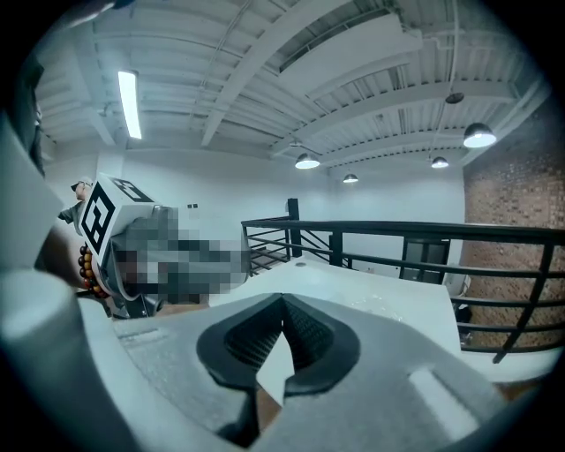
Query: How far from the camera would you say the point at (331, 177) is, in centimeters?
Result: 610.1 cm
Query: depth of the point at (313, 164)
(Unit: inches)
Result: 107.4 in
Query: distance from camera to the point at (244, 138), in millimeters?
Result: 2972 mm
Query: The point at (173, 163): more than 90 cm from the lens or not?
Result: yes
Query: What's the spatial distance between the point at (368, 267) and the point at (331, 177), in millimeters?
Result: 4375 mm
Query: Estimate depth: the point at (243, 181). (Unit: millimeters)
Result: 3233 mm
